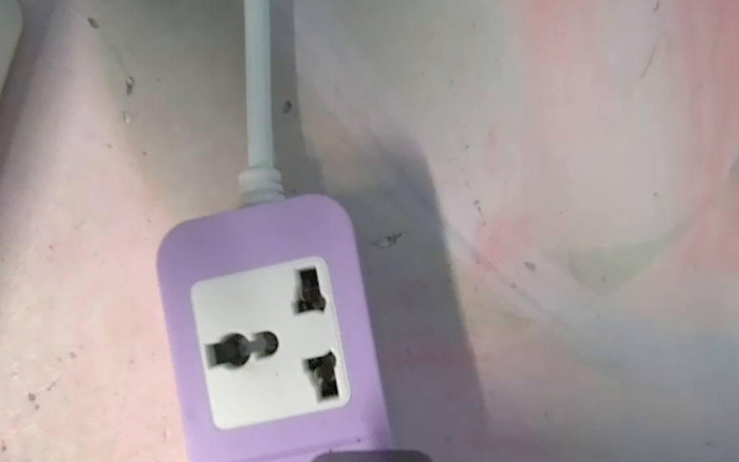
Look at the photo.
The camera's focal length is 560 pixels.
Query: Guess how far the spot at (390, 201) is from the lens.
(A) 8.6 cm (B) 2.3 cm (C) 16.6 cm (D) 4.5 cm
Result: C
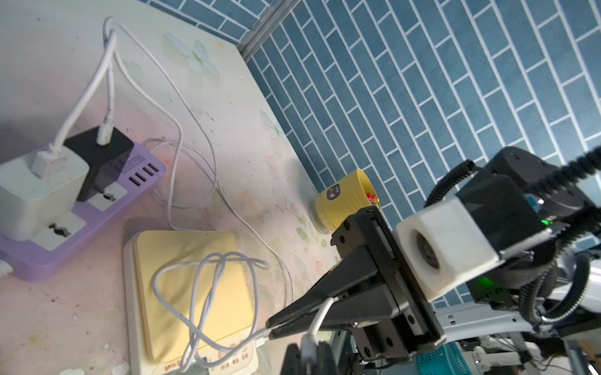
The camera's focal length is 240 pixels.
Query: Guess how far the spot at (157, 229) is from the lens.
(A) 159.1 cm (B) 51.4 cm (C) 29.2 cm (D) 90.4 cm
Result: C
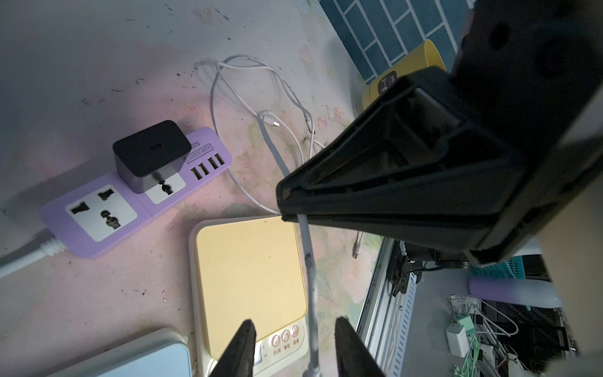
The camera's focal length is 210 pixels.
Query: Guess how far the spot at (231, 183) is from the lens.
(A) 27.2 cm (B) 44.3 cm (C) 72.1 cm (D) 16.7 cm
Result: A
